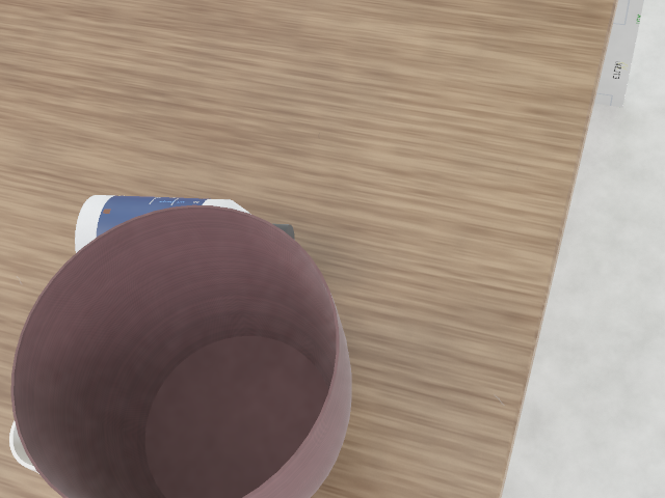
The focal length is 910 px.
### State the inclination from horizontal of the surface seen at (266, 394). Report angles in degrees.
0°

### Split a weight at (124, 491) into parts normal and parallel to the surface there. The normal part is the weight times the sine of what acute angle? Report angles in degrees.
16°

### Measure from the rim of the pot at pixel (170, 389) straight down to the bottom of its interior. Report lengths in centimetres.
13 centimeters

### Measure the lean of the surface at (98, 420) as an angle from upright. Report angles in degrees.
13°

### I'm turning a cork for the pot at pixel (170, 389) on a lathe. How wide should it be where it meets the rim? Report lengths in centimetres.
17 centimeters

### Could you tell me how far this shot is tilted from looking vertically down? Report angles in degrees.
29°

